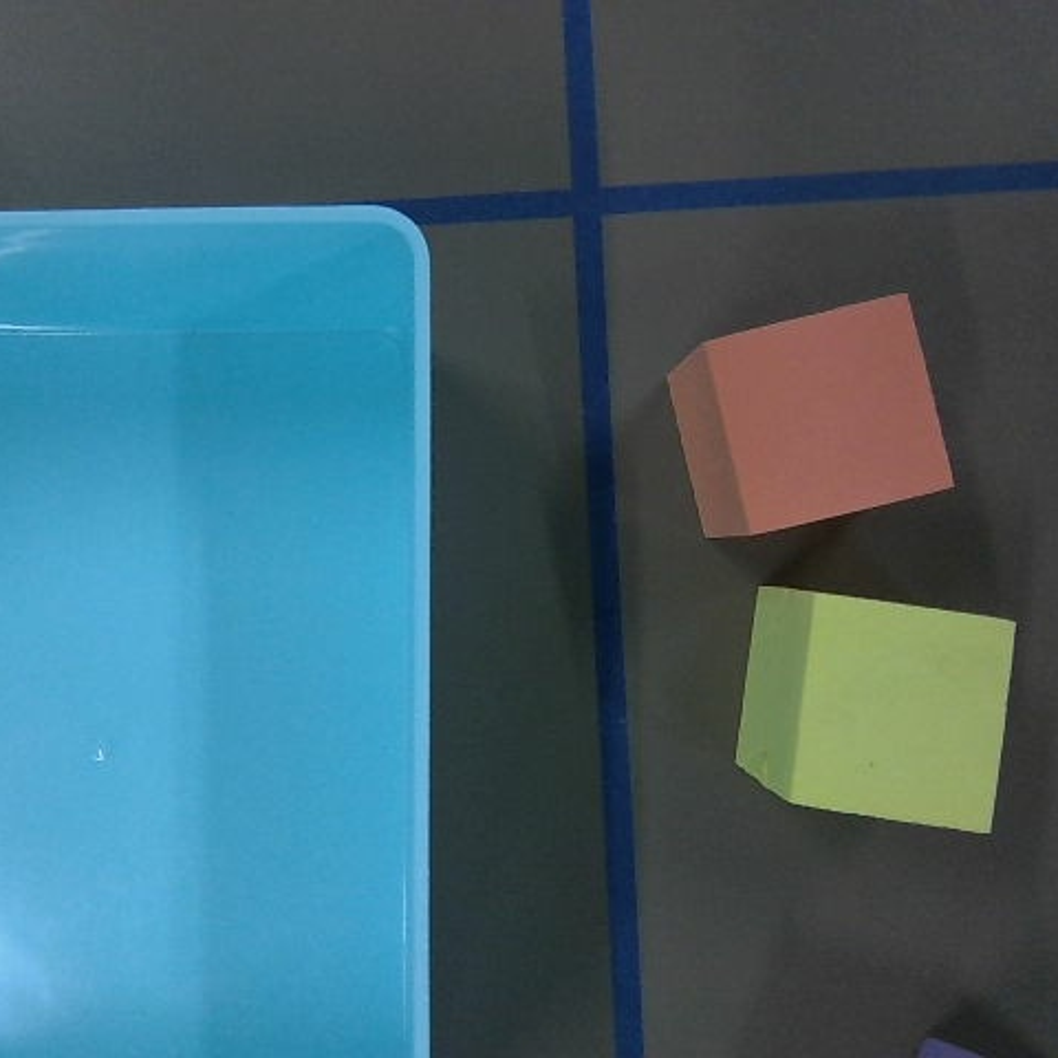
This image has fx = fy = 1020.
How broad is the orange cube, in inches? Digits only.

3.1

Tell me the distance between the camera and the orange cube. Use inches. Digits only.

12.1

